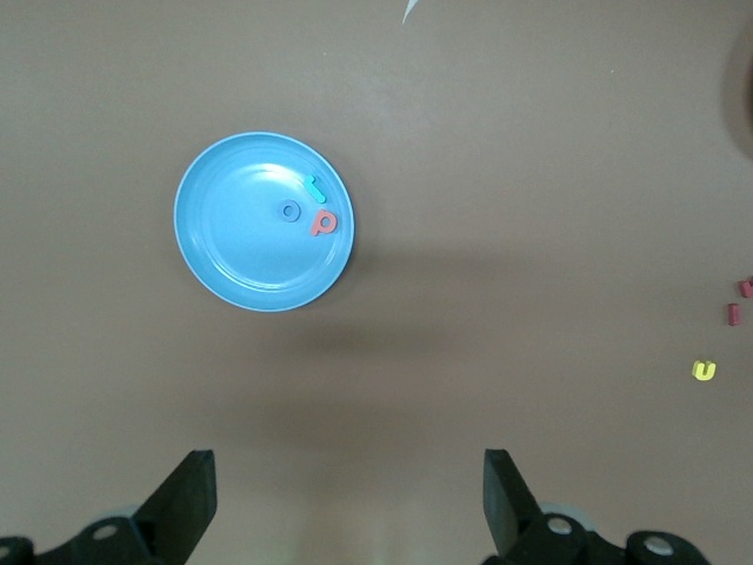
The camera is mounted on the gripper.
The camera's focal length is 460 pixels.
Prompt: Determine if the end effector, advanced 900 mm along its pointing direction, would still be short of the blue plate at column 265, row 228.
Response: no

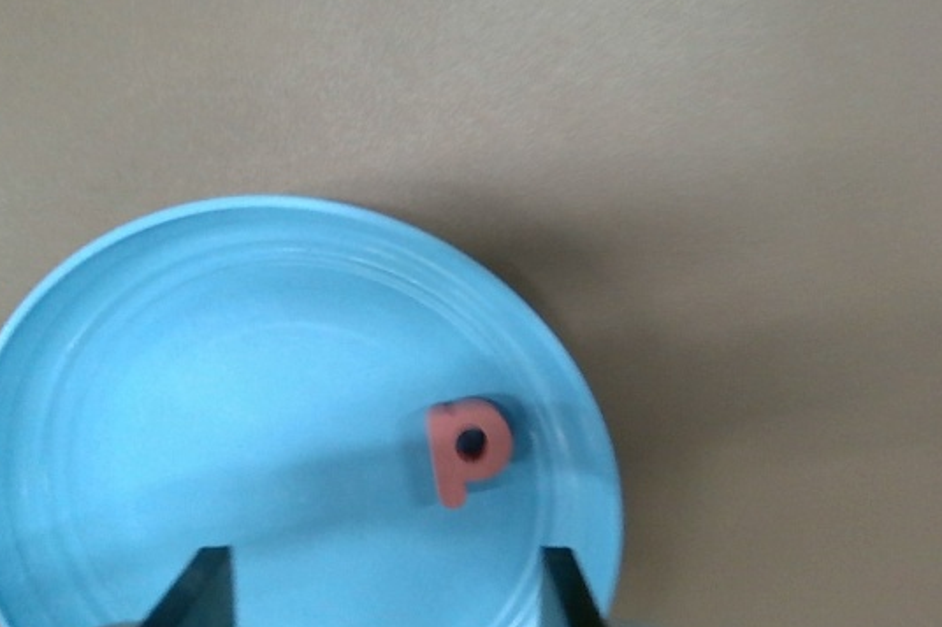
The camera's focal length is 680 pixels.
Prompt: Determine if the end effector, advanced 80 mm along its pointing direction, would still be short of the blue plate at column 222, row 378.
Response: no

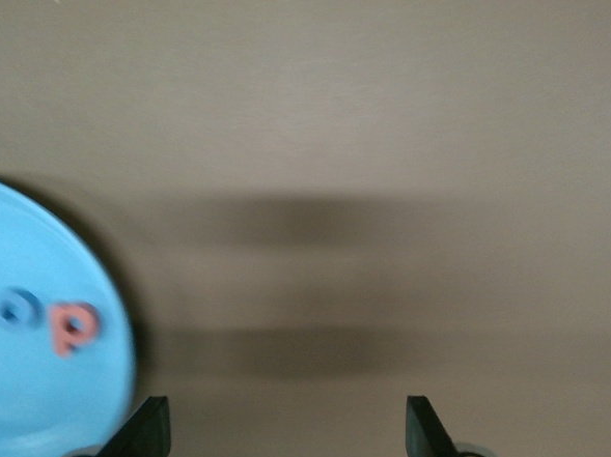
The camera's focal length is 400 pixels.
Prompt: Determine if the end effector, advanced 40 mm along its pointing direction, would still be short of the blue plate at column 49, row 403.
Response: yes

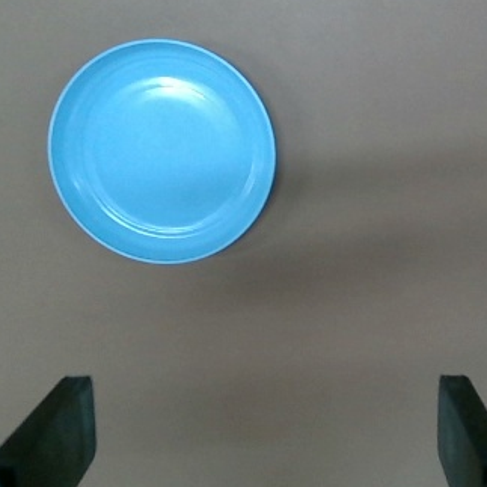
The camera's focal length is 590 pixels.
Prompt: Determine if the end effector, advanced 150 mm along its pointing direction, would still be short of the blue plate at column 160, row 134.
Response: yes

